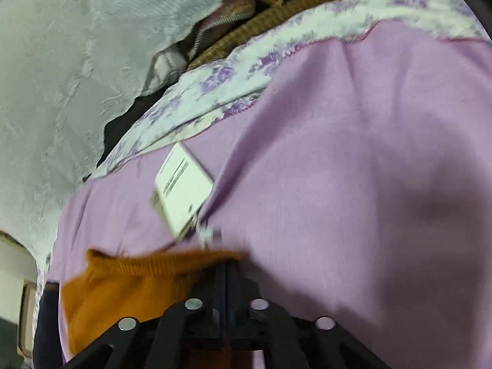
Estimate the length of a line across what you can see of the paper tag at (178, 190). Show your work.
Real span: about 5.7 cm
Endpoints: (162, 219), (196, 161)
Apparent span = sqrt((196 - 162)^2 + (219 - 161)^2) = 67 px
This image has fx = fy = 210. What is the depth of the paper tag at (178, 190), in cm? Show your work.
Distance from the camera = focal length * real span / apparent span = 210 * 5.7 / 67 = 17.9 cm
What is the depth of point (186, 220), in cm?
15.3
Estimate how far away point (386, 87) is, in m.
0.076
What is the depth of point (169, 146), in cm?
21.1
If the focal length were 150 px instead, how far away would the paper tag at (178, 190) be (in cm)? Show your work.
Distance from the camera = focal length * real span / apparent span = 150 * 5.7 / 67 = 12.8 cm
